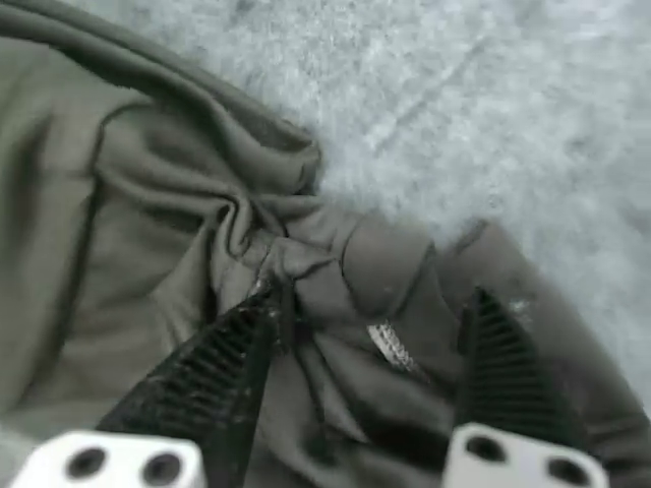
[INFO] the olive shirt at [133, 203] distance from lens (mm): 128
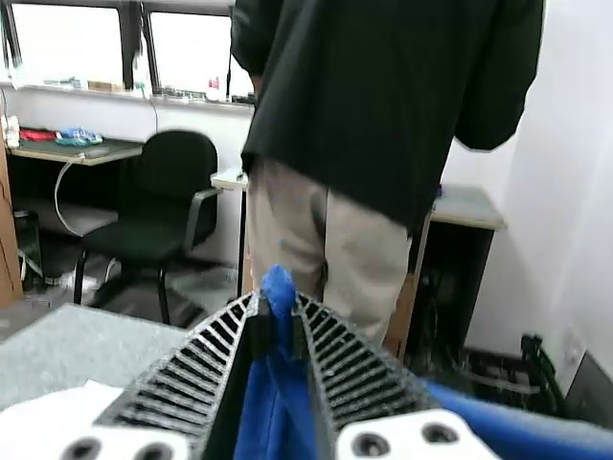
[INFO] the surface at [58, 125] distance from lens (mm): 2221
